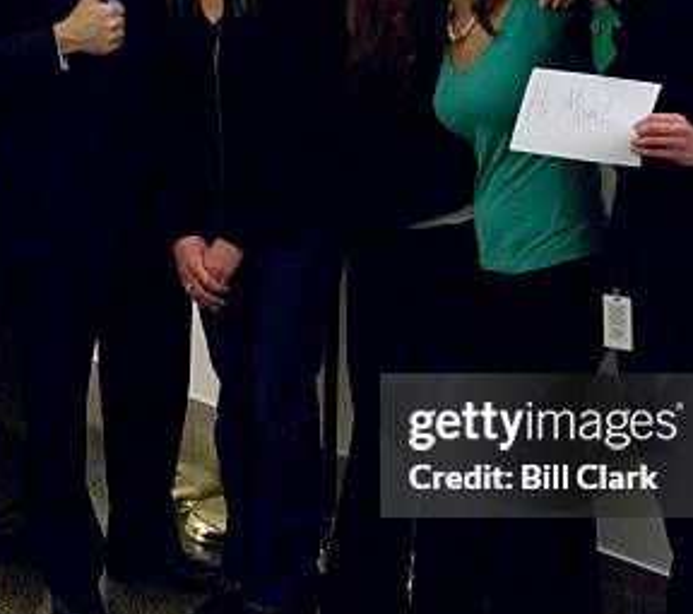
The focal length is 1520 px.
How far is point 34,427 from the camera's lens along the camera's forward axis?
2.76 m

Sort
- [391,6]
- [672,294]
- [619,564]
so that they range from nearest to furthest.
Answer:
[672,294]
[391,6]
[619,564]

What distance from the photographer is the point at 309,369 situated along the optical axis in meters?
2.62

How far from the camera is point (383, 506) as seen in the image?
8.68 feet

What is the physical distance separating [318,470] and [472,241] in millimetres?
529

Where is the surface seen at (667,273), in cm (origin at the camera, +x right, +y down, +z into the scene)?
(42, -4, 202)

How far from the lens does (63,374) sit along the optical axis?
2739 mm

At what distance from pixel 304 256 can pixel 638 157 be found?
73 cm

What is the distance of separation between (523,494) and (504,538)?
0.28ft

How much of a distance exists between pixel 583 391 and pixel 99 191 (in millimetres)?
898

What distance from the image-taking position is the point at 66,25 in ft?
8.24

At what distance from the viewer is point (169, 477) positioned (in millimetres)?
3011

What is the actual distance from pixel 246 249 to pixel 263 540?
52 centimetres

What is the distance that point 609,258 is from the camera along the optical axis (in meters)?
2.13

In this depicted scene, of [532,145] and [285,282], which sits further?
[285,282]

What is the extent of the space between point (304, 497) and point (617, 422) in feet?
1.92

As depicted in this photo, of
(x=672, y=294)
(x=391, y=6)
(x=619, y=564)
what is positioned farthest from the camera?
(x=619, y=564)

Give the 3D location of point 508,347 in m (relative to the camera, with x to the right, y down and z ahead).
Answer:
(0.24, 0.06, 2.32)

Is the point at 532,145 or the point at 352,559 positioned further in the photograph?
the point at 352,559

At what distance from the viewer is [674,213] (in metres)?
2.01

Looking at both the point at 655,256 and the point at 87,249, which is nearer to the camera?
the point at 655,256

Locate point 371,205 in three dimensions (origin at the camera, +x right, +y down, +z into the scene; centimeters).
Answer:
(4, -17, 250)

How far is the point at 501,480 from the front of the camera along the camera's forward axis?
2490 mm
